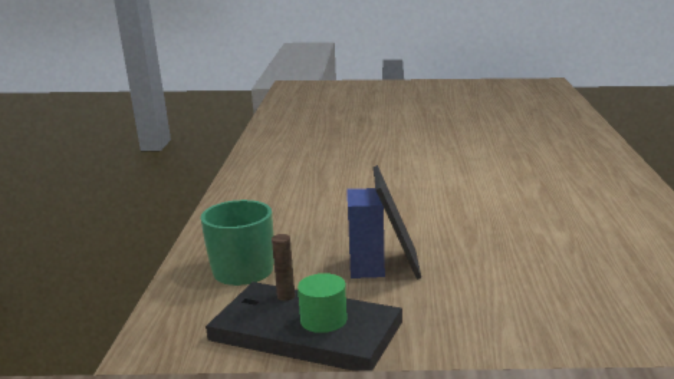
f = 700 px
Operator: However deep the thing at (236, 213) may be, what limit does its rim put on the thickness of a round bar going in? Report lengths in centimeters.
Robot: ~7.2 cm
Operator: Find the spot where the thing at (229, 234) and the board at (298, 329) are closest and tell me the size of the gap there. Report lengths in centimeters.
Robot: ~2.5 cm
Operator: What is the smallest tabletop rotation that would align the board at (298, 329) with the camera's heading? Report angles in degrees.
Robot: ~65°
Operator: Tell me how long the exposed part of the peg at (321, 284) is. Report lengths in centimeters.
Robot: ~4.1 cm
